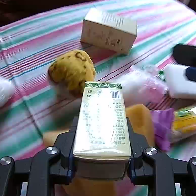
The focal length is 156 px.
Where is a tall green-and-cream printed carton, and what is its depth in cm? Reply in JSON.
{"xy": [102, 120], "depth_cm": 9.2}
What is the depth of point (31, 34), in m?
0.278
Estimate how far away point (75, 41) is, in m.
0.291
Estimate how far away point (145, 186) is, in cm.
15.3
